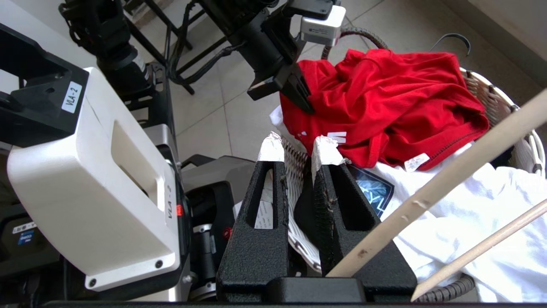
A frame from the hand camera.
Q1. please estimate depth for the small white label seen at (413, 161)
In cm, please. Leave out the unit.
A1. 35.0

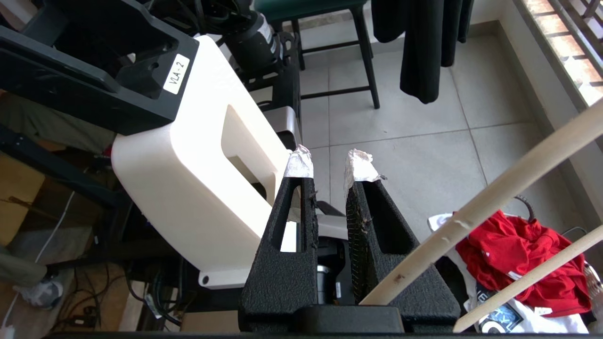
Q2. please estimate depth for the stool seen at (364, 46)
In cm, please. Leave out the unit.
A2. 125.6

